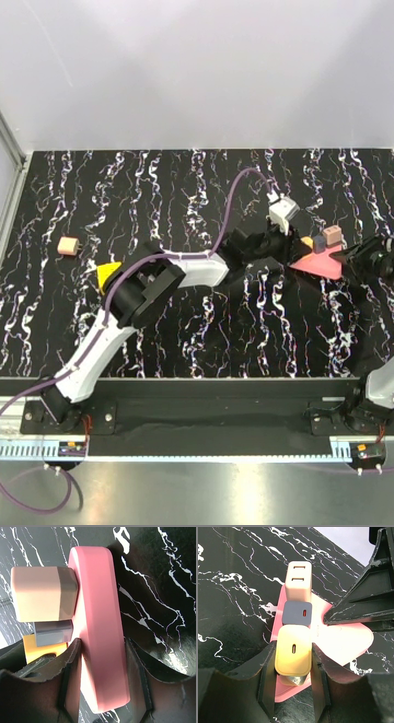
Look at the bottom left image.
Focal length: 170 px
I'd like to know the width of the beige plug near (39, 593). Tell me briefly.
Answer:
Roughly 4.4 centimeters.
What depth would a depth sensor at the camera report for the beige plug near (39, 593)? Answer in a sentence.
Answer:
I'd say 11.8 centimeters.
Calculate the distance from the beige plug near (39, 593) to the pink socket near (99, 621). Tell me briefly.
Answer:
Around 4.6 centimeters, point to point.
